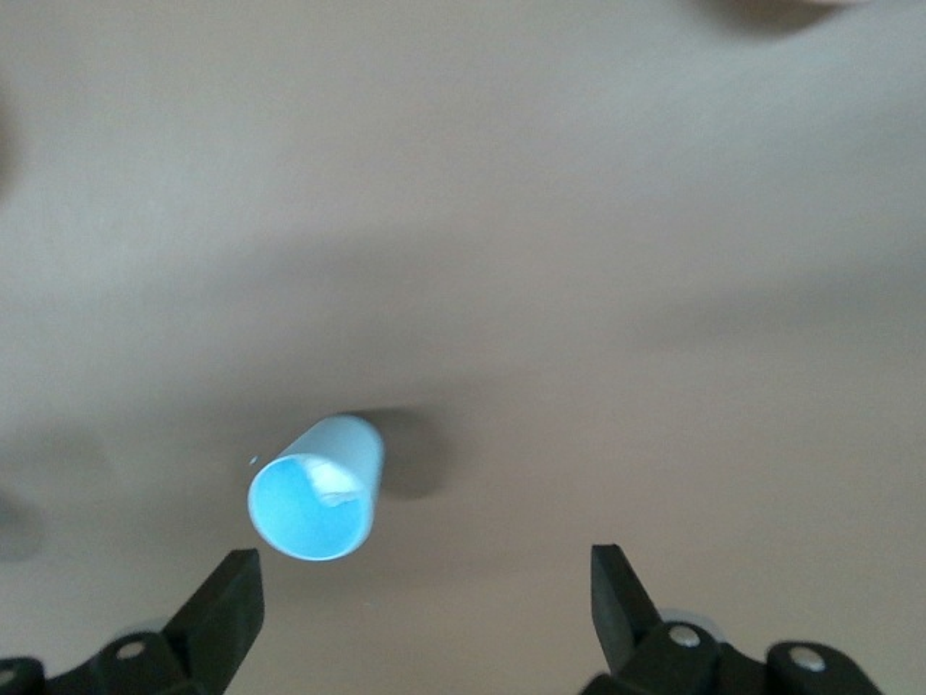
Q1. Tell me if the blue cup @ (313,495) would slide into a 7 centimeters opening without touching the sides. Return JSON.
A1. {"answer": false}

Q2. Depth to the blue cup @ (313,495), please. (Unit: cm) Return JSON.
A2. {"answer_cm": 38.0}

